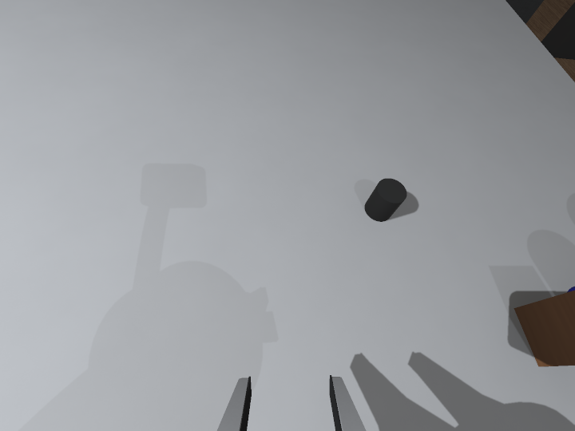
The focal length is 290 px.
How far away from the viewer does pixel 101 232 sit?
22.0cm

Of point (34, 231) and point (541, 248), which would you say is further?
point (541, 248)

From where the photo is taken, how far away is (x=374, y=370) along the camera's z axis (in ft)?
0.635

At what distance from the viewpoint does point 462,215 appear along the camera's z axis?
0.882 ft

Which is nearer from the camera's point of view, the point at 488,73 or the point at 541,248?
the point at 541,248

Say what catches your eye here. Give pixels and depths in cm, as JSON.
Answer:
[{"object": "cap", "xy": [385, 199], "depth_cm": 22.9}]

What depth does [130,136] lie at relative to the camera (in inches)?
10.66

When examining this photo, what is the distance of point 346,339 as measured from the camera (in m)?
0.202

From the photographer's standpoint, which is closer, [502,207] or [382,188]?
[382,188]

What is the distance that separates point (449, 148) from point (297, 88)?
0.181 m

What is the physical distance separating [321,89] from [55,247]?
299mm

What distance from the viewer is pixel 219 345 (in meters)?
0.191

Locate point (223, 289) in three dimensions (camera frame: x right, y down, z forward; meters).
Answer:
(-0.046, 0.053, 0.209)

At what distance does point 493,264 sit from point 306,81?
27.2 centimetres

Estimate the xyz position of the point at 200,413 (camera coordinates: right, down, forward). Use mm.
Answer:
(-52, 117, 171)

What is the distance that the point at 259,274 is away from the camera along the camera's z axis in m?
0.218

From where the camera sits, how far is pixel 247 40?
37.4 cm

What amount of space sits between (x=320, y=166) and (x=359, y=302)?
0.131 metres
